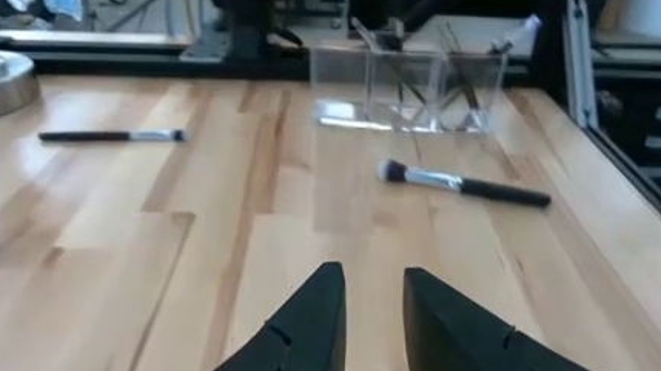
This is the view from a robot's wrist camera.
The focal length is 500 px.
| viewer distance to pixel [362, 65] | 48.2 cm |
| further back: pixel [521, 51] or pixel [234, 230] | pixel [521, 51] |
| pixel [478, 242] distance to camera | 35.3 cm |
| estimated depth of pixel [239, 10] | 57.8 cm |
